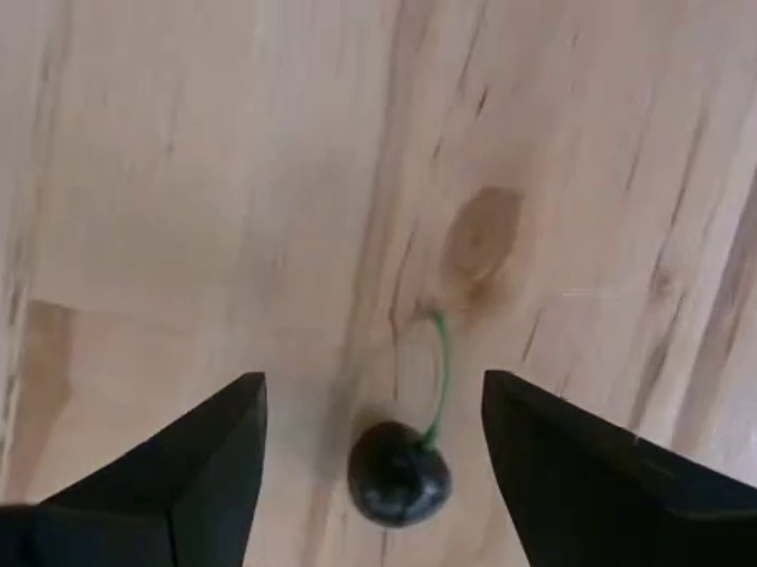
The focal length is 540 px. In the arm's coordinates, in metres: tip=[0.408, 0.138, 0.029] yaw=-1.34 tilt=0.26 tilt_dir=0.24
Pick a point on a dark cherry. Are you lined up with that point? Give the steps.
Dark cherry: at (399, 472)
Spot straight below the gripper: (373, 358)
Gap right in the picture ≈ 0.006 m
Gap up in the picture ≈ -0.029 m
Picture right, in the arm's axes = (cos(yaw), sin(yaw)) = (cos(-1.34), sin(-1.34)) = (0.229, -0.973)
Picture up, in the arm's axes = (-sin(yaw), cos(yaw)) = (0.973, 0.229)
Move = gap right × picture right + gap up × picture up = 0.006 × (0.229, -0.973) + (-0.029) × (0.973, 0.229) = (-0.027, -0.012) m
Goal = tip + move = (0.408, 0.138) + (-0.027, -0.012) = (0.381, 0.126) m
Distance to move = √((-0.027)² + (-0.012)²) = 0.030 m
Lined up (within 0.02 m)? 0.030 ≥ 0.02, so no
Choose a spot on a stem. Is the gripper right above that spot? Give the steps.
Stem: at (437, 316)
Spot straight below the gripper: (373, 358)
Gap right in the picture ≈ 0.017 m
Gap up in the picture ≈ 0.011 m
Picture right, in the arm's axes = (cos(yaw), sin(yaw)) = (cos(-1.34), sin(-1.34)) = (0.229, -0.973)
Picture up, in the arm's axes = (-sin(yaw), cos(yaw)) = (0.973, 0.229)
Move = gap right × picture right + gap up × picture up = 0.017 × (0.229, -0.973) + 0.011 × (0.973, 0.229) = (0.015, -0.014) m
Goal = tip + move = (0.408, 0.138) + (0.015, -0.014) = (0.423, 0.124) m
Distance to move = √(0.015² + (-0.014)²) = 0.021 m
Lined up (within 0.02 m)? 0.021 ≥ 0.02, so no
